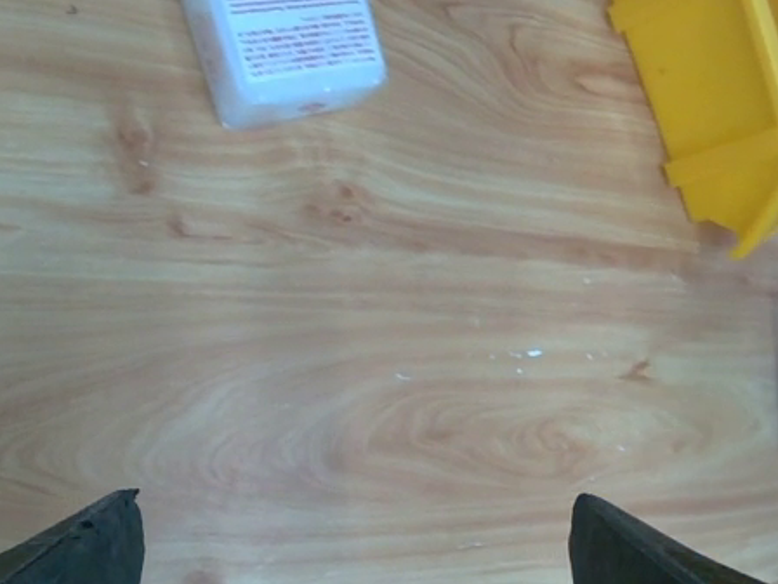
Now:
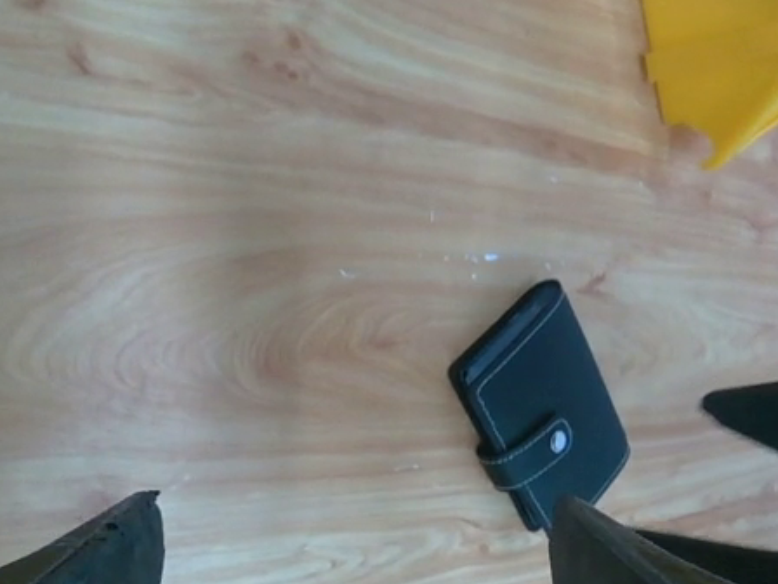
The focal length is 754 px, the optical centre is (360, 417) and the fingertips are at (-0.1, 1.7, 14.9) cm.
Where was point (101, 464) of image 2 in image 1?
[200, 548]
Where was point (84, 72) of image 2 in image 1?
[181, 234]
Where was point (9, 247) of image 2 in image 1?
[126, 374]
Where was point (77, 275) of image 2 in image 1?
[178, 392]
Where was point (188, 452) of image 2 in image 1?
[272, 536]
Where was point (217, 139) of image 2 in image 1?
[287, 275]
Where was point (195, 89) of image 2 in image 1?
[267, 238]
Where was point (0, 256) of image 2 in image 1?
[120, 381]
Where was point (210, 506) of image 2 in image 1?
[292, 583]
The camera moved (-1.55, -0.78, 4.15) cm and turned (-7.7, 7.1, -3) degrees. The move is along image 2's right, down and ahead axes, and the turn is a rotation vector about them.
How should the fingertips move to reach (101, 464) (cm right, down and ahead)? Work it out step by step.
Match in image 1: (200, 548)
Lens distortion: small
With the camera's turn undone = (200, 548) rotated by (7.7, -7.1, 3) degrees = (98, 437)
Parallax in y = 437 − 464 = -27 px
Pixels from centre = 437 − 417 = 20 px
Depth = (focal length × move down − pixels from centre × move ahead) ÷ parallax = (754 × (-0.78) − 20 × 4.15) ÷ (-27) = (-588.12 − 83) ÷ (-27) = -671.12 ÷ (-27) = 24.9 cm
Right of the camera = (x − centre x) × depth ÷ focal length = (101 − 360) × 24.9 ÷ 754 = -8.6 cm
Down from the camera = (y − centre y) × depth ÷ focal length = (464 − 417) × 24.9 ÷ 754 = 1.6 cm
Offset = (right, down, depth) − fingertips = (-8.6, 1.6, 24.9) − (-0.1, 1.7, 14.9) = (-8.5, -0.1, 10.0) cm
If I closed now, would that point be between the fingertips? no
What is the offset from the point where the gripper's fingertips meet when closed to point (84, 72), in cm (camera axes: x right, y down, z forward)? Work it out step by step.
Match in image 1: (181, 234)
Lens distortion: small, but the shift is too small to rely on once the turn is undone
Depth ≈ 22.9 cm
Right of the camera ≈ -8.5 cm
Down from the camera ≈ -10.6 cm
Offset = (right, down, depth) − fingertips = (-8.5, -10.6, 22.9) − (-0.1, 1.7, 14.9) = (-8.4, -12.3, 8.0) cm
If I closed now, would that point be between the fingertips? no
